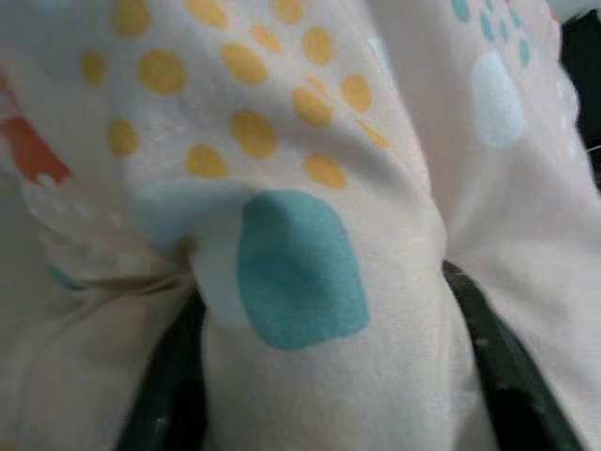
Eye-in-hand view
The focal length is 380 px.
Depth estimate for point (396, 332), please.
It's about 6.1 centimeters away.
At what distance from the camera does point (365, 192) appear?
Approximately 6.7 centimeters.
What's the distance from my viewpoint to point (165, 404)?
Its depth is about 6.0 centimeters.
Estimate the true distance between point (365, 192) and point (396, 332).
My estimate is 2.4 centimeters.
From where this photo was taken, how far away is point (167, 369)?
The camera is 6.1 centimeters from point (167, 369).
